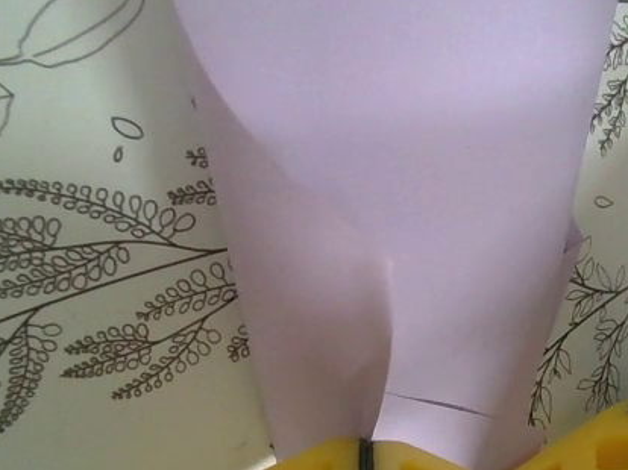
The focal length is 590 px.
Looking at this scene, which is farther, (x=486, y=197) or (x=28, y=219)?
(x=486, y=197)

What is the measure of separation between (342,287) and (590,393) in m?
0.073

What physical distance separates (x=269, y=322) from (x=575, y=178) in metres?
0.073

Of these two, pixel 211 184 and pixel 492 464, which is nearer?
pixel 211 184

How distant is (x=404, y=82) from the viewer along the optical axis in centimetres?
10.2

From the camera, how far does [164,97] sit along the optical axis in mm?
89

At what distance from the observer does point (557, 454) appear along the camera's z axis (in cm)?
11.3

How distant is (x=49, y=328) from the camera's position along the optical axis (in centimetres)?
8.7

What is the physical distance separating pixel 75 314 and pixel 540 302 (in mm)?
89

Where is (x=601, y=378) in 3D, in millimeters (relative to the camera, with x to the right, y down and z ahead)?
(68, 34, 133)

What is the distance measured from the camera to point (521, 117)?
0.371 ft

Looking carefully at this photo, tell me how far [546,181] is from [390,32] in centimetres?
4.6

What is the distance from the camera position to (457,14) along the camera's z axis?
0.342ft

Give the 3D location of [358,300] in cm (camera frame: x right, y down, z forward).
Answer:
(0.8, 1.1, 10.2)

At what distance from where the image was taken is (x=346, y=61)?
9.7 centimetres

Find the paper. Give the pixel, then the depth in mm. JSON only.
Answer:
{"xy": [410, 117], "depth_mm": 103}

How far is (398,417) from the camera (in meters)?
0.112

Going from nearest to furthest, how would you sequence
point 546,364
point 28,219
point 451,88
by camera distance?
point 28,219 < point 451,88 < point 546,364
